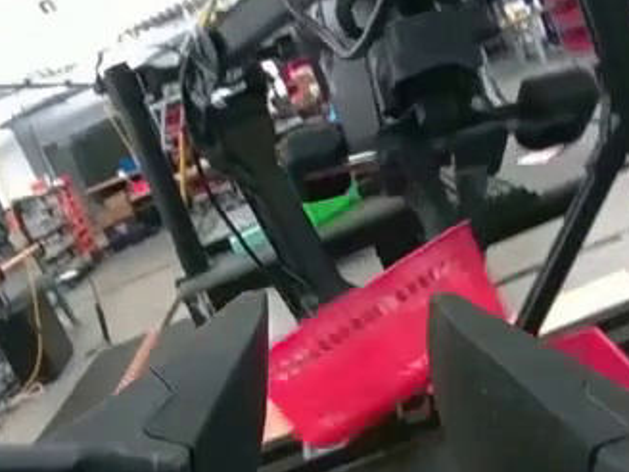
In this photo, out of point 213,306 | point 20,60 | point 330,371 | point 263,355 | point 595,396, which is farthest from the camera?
point 20,60

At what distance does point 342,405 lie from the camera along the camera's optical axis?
14.03 inches

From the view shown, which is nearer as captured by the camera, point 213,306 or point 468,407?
point 468,407

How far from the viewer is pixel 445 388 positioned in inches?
3.77

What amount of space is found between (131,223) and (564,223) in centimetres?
483.0

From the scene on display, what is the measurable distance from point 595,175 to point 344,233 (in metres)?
0.516

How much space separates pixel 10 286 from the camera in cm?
460.6

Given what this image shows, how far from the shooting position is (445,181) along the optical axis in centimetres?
37.1

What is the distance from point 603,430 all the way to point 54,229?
526.2 centimetres

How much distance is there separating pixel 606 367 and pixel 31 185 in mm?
4914

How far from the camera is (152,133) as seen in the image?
3.650 ft

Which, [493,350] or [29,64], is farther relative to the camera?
[29,64]

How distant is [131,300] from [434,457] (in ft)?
15.010

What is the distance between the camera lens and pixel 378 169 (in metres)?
0.388

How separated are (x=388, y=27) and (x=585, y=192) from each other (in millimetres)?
345

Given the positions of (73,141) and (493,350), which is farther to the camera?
(73,141)

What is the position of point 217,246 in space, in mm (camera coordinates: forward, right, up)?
(1211, -190, -20)

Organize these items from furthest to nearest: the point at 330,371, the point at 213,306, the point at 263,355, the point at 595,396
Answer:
1. the point at 213,306
2. the point at 330,371
3. the point at 263,355
4. the point at 595,396

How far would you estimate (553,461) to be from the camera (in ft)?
0.218

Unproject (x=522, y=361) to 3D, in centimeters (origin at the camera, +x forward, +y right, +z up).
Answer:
(7.8, 2.6, -1.5)

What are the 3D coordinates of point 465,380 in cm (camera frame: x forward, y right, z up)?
(8.9, 2.1, -2.0)

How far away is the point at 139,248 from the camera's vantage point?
5197mm

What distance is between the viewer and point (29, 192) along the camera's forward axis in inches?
188.25
